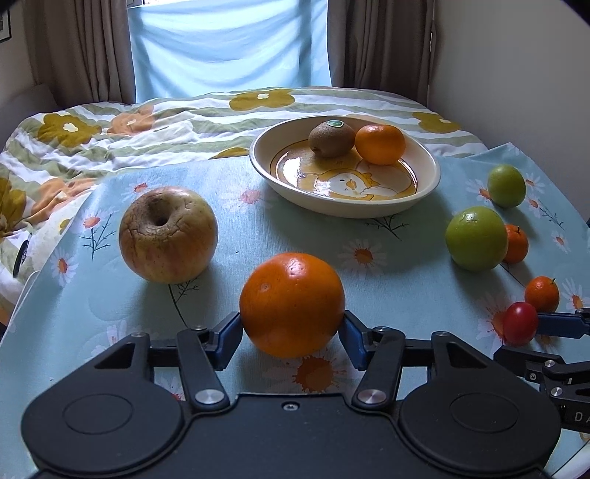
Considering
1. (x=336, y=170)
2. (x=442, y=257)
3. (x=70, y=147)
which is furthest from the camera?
(x=70, y=147)

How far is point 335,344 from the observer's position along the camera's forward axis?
16.6 cm

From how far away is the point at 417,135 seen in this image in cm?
78.2

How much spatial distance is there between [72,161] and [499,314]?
118.8cm

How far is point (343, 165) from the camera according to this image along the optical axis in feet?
0.961

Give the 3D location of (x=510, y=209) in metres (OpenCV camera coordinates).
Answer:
(0.275, -0.058, 0.259)

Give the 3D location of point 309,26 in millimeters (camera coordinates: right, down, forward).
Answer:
(100, -1245, 1108)

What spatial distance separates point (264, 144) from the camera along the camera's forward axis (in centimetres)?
28.8

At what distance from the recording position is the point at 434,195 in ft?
0.887

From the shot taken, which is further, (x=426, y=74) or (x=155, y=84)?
(x=155, y=84)

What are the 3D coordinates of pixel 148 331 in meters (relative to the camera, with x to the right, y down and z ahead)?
(-0.101, 0.054, 0.171)

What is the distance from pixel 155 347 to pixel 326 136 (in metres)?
0.272

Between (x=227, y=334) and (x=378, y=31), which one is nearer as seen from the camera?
(x=227, y=334)

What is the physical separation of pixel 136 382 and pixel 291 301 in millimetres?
78

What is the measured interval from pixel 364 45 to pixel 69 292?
60.99 inches

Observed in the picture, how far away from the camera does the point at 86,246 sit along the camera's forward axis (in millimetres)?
228

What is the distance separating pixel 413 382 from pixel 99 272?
263 mm

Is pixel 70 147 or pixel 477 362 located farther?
pixel 70 147

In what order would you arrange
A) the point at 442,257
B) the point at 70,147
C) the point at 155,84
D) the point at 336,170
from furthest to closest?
1. the point at 155,84
2. the point at 70,147
3. the point at 336,170
4. the point at 442,257

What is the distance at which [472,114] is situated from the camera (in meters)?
0.910

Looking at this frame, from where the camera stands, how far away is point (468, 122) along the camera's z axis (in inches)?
37.57

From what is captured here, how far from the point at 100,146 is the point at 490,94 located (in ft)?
5.129

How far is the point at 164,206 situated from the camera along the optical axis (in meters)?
0.169
